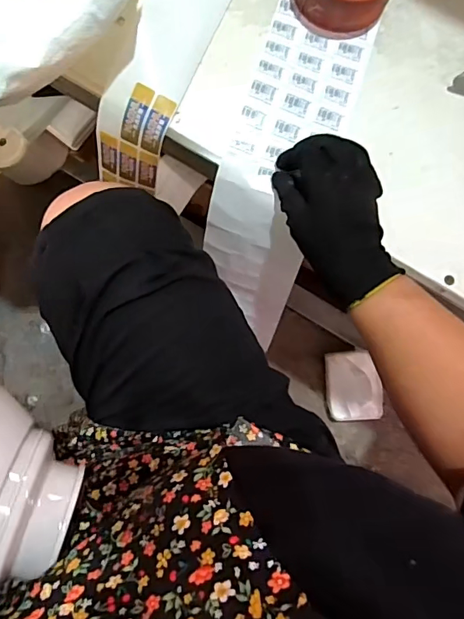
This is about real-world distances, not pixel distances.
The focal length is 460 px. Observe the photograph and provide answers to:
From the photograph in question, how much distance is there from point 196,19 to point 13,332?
658mm

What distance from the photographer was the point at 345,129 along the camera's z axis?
1.517ft

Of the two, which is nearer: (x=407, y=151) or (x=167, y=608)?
(x=167, y=608)

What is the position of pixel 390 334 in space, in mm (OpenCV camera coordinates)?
(121, 18, 374)

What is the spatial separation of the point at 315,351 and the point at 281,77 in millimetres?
554

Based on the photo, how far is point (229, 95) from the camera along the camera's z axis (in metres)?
0.447

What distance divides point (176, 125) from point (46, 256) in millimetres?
182

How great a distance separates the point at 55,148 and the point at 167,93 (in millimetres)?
461

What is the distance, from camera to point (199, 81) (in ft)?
1.464

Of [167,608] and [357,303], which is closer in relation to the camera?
[167,608]

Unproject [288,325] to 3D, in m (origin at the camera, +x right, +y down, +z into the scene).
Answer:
(0.104, 0.028, 0.907)

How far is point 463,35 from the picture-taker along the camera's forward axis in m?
0.492

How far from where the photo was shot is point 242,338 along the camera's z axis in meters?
0.462

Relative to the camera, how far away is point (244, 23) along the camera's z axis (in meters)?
0.465

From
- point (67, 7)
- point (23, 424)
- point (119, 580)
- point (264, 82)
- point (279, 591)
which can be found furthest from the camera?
point (264, 82)

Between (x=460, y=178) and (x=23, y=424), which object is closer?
(x=23, y=424)

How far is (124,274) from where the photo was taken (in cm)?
39.0

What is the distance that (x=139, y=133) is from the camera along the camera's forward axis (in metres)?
0.454

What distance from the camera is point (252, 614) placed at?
7.72 inches

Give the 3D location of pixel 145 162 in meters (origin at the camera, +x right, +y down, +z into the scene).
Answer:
(-0.096, -0.162, 0.489)

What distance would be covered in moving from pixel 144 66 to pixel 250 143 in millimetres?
128

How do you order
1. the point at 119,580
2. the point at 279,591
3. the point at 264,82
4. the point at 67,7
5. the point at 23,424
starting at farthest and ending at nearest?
the point at 264,82 → the point at 67,7 → the point at 23,424 → the point at 119,580 → the point at 279,591

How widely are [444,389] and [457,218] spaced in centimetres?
19.5
